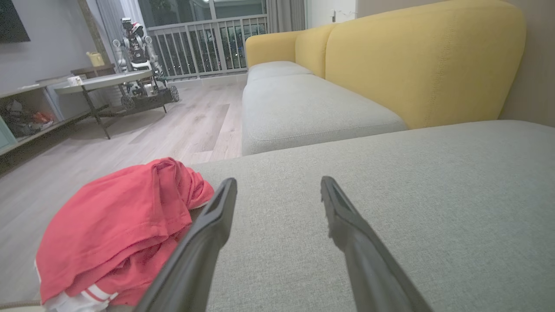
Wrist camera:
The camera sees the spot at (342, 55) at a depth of 127 cm.
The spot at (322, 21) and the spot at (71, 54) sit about 305 cm from each other.
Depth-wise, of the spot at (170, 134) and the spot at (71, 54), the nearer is the spot at (170, 134).
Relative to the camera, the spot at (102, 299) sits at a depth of 20 cm.
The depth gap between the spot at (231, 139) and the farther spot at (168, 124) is 47 cm.
